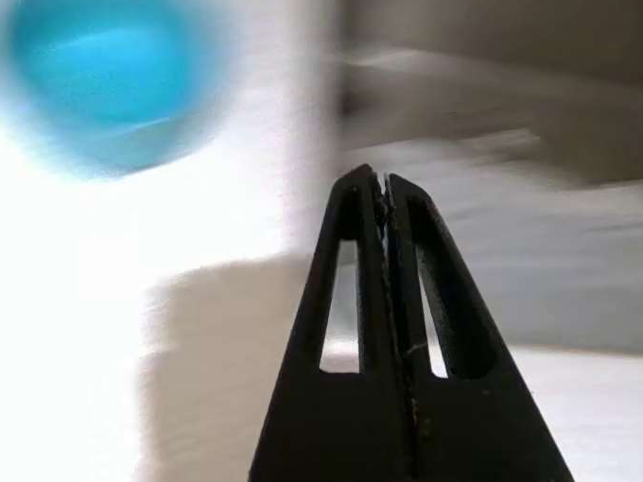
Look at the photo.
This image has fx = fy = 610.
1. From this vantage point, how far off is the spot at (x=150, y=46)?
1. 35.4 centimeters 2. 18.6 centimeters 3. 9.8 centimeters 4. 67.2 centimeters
1.
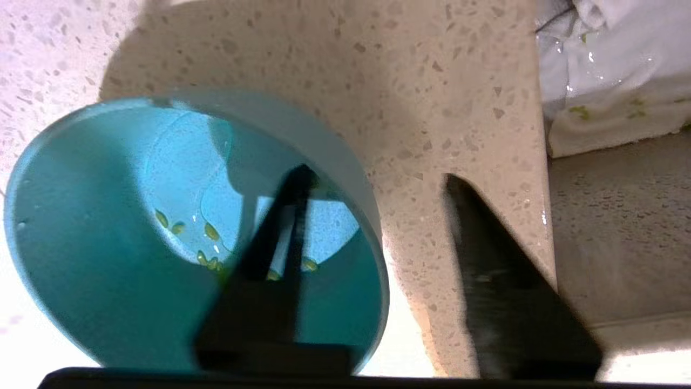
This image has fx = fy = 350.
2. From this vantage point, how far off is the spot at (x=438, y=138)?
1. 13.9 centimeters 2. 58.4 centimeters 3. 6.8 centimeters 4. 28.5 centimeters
1.
